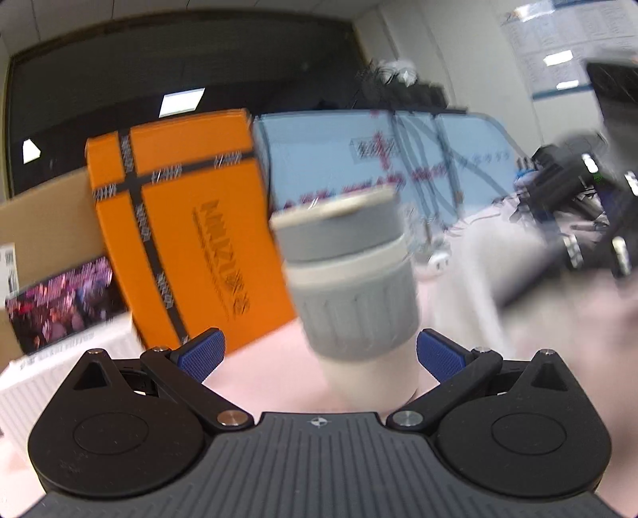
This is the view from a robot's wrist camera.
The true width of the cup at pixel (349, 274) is 3 in.
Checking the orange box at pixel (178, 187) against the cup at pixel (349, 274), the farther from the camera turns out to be the orange box.
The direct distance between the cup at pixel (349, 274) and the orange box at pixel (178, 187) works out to 10 in.
